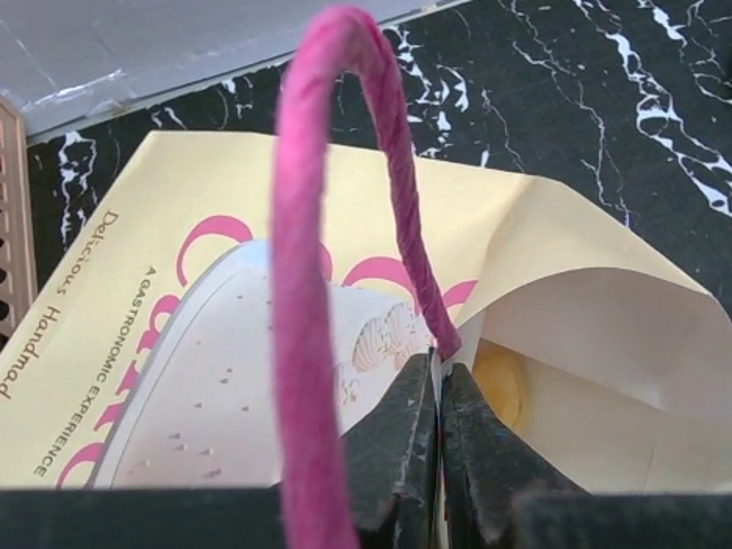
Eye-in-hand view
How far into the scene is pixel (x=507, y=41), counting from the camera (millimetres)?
428
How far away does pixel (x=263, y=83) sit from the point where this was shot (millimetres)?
449
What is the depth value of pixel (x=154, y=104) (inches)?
18.1
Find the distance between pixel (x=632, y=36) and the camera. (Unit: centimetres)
41.1
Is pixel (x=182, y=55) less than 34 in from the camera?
Yes
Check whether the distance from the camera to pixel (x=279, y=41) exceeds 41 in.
No
